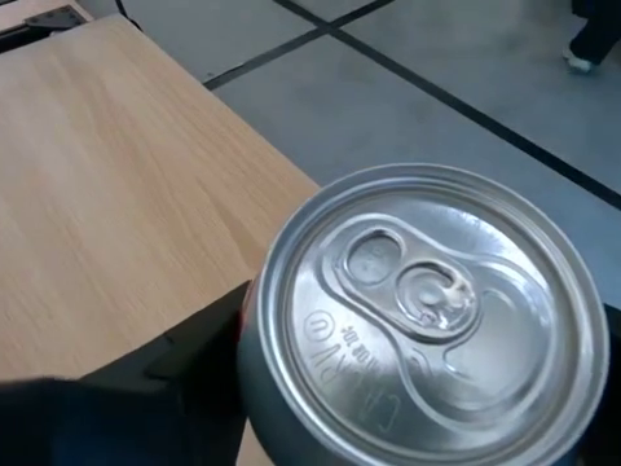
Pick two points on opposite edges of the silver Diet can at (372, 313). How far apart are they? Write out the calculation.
True size ~ 6.3 cm
Endpoints: (246, 313), (605, 315)
Size in pixels = sqrt((605 - 246)**2 + (315 - 313)**2) = 359 px
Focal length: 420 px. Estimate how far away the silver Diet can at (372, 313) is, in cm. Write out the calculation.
Depth = focal length * true size / size in pixels = 420 * 6.3 / 359 = 7.4 cm
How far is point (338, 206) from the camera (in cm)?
8.4
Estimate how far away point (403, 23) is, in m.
2.144
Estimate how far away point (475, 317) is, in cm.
7.2
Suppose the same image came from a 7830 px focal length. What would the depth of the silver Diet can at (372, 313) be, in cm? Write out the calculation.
Depth = focal length * true size / size in pixels = 7830 * 6.3 / 359 = 137.4 cm
